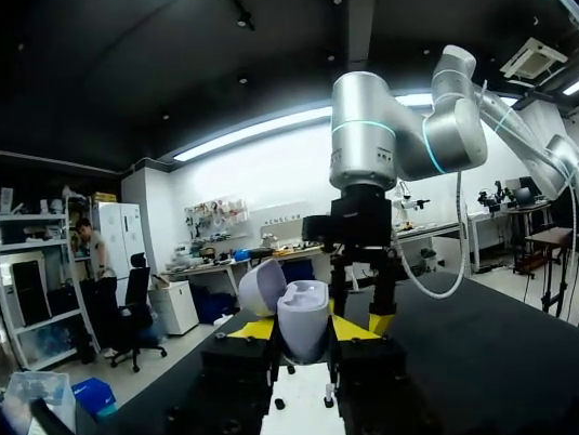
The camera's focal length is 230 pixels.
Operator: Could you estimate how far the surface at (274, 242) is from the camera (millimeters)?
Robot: Roughly 3037 millimeters from the viewpoint.
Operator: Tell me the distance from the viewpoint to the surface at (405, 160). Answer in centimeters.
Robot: About 31.3 centimeters.
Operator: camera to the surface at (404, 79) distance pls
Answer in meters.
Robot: About 2.639 meters.
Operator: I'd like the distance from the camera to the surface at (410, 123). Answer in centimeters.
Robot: Its depth is about 28.2 centimeters.
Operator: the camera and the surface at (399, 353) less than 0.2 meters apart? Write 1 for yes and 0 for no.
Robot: 1
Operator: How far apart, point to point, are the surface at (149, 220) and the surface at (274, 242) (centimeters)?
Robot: I'd say 202.4 centimeters.
